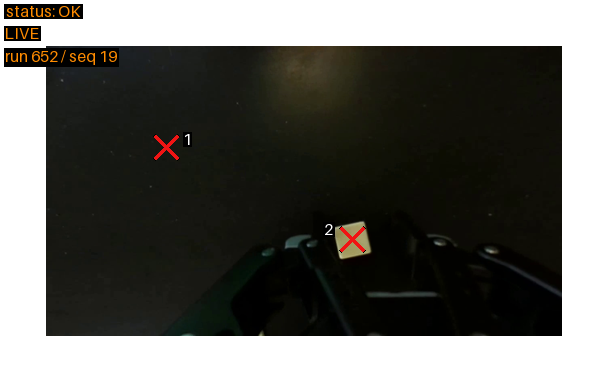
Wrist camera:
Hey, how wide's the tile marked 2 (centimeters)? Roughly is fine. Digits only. 2
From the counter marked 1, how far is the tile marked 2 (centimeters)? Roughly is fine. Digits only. 13
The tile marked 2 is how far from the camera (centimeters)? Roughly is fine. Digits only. 18
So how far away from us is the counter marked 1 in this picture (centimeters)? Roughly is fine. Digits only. 19
